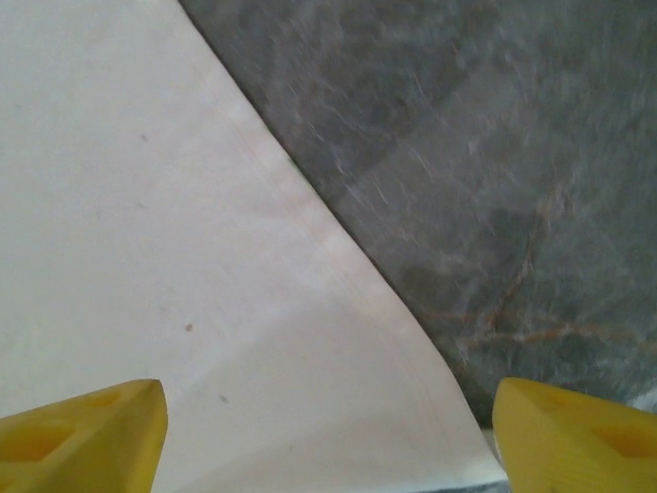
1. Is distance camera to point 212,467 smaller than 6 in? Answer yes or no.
no
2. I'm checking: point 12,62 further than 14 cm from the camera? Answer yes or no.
yes
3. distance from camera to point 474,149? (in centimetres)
18.3 cm.
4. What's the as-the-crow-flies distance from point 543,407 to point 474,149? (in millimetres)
Roughly 131 mm.
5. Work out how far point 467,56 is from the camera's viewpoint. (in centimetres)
18.2 cm from the camera.
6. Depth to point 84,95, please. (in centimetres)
Maybe 27.6 cm.
